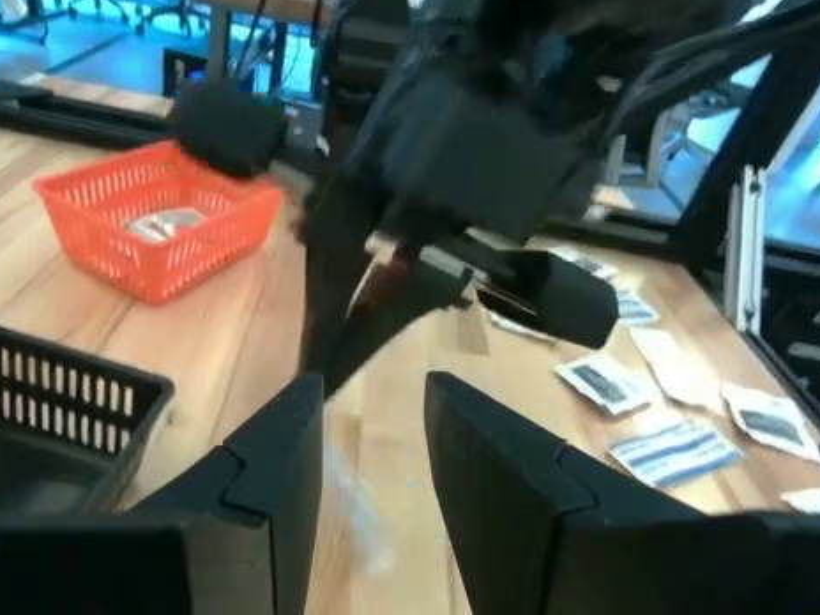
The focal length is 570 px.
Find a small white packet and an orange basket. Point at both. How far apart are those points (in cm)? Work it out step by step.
Small white packet: pixel (598, 377), depth ≈ 40.3 cm
Orange basket: pixel (151, 181), depth ≈ 46.8 cm
Offset in the image plane ≈ 36.9 cm
Depth offset = 46.8 - 40.3 = 6.5 cm
Total distance = sqrt(offset in the image plane^2 + depth offset^2) = sqrt(36.9^2 + 6.5^2) = 37.5 cm
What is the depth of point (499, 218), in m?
0.170
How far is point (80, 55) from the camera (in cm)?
345.8
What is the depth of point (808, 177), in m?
3.902
